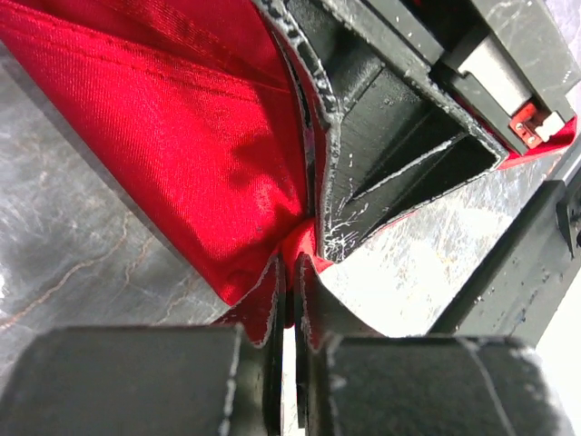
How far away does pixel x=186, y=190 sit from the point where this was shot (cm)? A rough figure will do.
13
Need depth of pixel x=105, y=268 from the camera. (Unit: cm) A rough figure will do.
12
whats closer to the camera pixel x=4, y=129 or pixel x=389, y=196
pixel x=4, y=129
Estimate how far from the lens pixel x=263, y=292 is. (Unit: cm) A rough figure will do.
10
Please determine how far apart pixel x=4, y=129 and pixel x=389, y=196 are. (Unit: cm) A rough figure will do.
13
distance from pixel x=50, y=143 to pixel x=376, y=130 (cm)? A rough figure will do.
10
